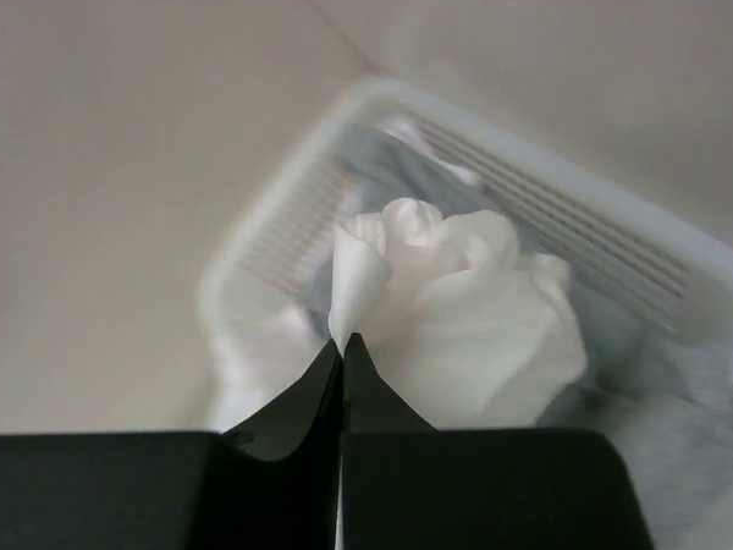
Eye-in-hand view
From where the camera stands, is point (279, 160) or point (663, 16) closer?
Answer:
Point (663, 16)
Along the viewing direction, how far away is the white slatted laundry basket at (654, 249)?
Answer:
Around 10.1 in
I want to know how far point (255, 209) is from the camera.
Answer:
Around 16.8 in
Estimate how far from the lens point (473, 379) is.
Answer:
Around 6.5 in
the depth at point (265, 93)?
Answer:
Around 14.7 in
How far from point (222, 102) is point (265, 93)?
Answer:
Around 1.3 in
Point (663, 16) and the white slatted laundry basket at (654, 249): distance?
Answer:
Around 5.7 in
